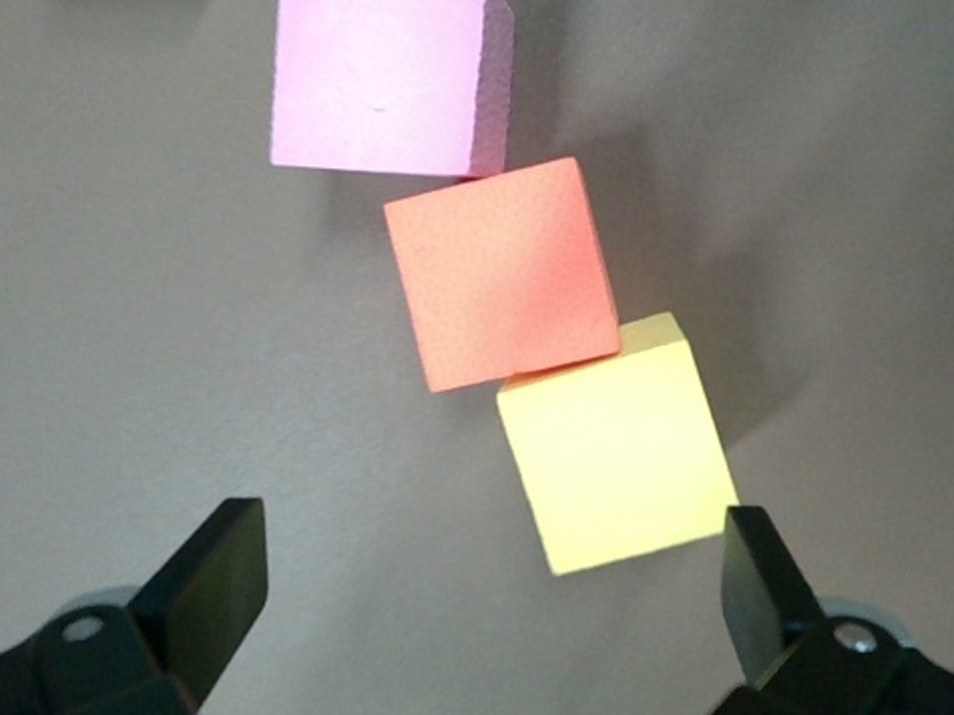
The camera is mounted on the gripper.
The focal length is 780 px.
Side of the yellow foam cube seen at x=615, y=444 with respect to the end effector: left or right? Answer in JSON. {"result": "right"}
